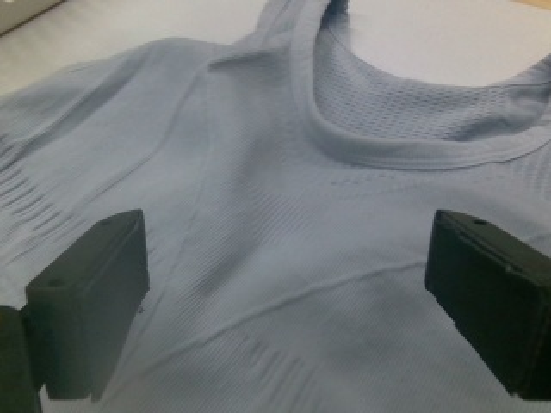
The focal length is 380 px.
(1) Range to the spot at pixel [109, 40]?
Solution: 0.272 meters
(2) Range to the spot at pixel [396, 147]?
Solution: 0.178 meters
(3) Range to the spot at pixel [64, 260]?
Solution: 0.070 meters
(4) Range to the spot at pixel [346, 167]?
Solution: 0.180 meters
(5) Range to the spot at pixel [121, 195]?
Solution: 0.152 meters
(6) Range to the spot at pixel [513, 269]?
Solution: 0.067 meters
